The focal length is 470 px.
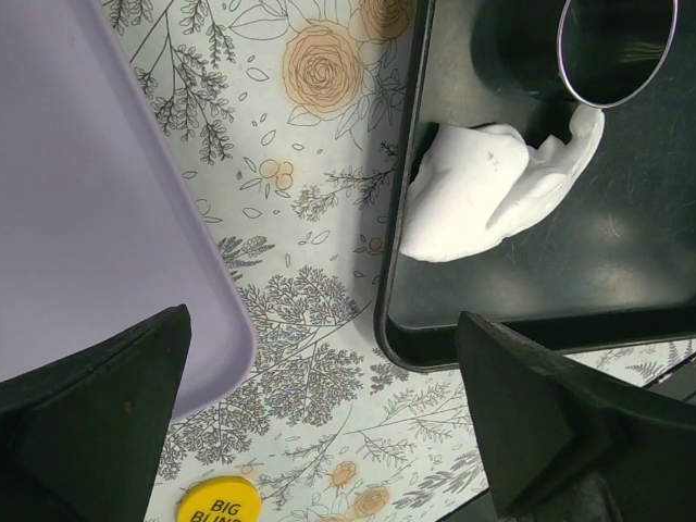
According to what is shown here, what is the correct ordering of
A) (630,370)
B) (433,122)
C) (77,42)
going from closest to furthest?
(77,42) → (433,122) → (630,370)

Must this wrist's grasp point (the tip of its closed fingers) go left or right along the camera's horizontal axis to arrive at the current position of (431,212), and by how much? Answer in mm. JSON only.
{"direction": "right", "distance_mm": 49}

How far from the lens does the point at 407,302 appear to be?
27.9cm

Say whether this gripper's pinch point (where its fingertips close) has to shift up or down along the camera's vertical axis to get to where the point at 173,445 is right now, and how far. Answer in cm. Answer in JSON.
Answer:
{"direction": "down", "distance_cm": 8.3}

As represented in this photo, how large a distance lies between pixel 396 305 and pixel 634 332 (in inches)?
7.53

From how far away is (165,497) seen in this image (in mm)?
266

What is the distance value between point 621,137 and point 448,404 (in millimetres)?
203

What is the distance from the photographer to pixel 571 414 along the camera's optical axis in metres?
0.080

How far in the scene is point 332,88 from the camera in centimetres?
22.0

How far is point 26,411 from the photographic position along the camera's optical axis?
0.225 feet

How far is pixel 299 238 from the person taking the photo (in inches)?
9.47

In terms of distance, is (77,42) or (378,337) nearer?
(77,42)

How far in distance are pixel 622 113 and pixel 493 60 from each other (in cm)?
10.2

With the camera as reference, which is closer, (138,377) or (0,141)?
(138,377)

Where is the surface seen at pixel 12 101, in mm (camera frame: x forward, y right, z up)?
(174, -129, 61)

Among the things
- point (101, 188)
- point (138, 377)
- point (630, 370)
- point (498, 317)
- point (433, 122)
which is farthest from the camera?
point (630, 370)

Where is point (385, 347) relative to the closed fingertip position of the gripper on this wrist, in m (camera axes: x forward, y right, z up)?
(0.105, 0.028, -0.026)

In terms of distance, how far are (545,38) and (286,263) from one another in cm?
16.4

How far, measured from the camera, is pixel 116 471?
0.320 ft

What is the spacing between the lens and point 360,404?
0.964 ft

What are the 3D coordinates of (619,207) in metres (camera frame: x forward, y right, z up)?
(0.315, 0.180, 0.036)

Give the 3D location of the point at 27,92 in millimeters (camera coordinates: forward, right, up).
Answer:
(175, -124, 65)

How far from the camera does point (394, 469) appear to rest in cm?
32.6

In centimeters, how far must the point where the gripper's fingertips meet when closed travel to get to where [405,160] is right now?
10.3

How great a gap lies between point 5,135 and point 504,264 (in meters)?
0.265

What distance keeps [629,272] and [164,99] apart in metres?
0.325

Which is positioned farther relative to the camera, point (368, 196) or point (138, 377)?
point (368, 196)
